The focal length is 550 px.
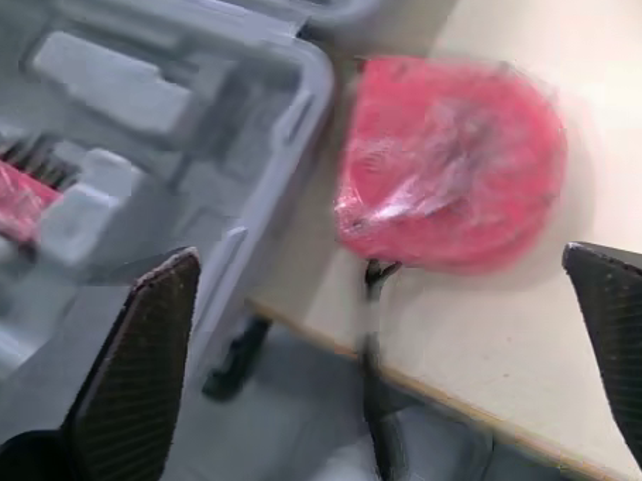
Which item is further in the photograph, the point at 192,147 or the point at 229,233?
the point at 192,147

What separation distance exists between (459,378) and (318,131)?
0.078 m

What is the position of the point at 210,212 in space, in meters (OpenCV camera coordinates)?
(-0.032, -0.008, 0.164)

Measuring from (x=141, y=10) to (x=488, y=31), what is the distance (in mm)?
110

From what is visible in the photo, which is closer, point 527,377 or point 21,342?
point 527,377

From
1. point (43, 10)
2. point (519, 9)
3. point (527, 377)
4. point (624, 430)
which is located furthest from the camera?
point (43, 10)

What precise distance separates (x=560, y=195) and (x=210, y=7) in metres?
0.121

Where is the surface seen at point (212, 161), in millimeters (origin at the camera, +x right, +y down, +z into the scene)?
(-33, -24, 169)

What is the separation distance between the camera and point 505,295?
14.7 cm

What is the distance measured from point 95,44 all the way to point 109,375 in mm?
158

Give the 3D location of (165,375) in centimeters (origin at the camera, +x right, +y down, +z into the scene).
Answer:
(-2.2, 1.9, 8.1)

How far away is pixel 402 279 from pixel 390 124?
0.043 meters

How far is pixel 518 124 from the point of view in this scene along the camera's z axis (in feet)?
0.473

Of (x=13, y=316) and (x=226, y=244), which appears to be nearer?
(x=226, y=244)

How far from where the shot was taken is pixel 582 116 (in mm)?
155

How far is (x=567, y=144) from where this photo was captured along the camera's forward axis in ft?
0.504

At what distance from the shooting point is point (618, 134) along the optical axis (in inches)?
5.95

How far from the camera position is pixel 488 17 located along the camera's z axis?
16.7cm

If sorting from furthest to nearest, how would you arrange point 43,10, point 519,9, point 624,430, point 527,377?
point 43,10, point 519,9, point 527,377, point 624,430

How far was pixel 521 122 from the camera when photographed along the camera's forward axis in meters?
0.144

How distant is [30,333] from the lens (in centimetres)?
16.8

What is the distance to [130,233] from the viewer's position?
167mm
